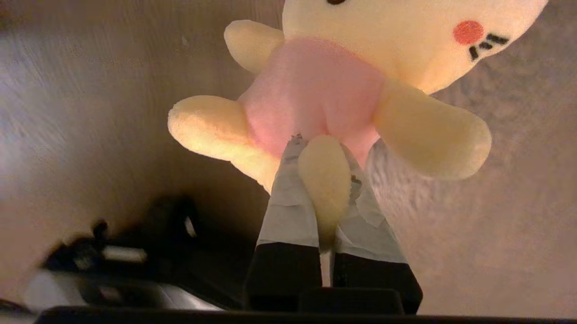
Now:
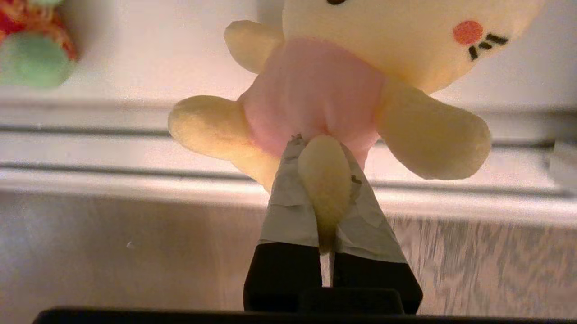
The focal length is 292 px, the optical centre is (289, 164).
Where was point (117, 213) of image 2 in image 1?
[181, 18]
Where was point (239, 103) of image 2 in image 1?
moved
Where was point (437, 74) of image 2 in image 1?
moved
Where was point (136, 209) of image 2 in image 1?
[197, 15]
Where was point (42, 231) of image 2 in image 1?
[116, 39]
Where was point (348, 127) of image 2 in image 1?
moved
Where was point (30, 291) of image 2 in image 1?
[103, 99]
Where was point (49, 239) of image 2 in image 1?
[121, 47]
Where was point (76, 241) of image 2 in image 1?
[144, 48]
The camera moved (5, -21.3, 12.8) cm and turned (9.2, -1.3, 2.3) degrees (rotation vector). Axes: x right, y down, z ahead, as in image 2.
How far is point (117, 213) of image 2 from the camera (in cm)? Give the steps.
Match in image 1: (181, 18)
Lens distortion: small
Corrected for the turn = (181, 18) rotated by (-9.2, 1.3, -2.3) degrees = (190, 77)
Disparity in y = 77 - 213 = -136 px
Pixels from centre = 77 - 164 = -87 px
Depth = (focal length * move down - pixels from centre * move ahead) / disparity = (292 * (-21.3) - (-87) * 12.8) / (-136) = (-6219.6 - (-1113.6)) / (-136) = -5106 / (-136) = 37.5 cm
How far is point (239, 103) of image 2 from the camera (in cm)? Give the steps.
Match in image 1: it moved, so can't triangulate
Depth: about 14.5 cm
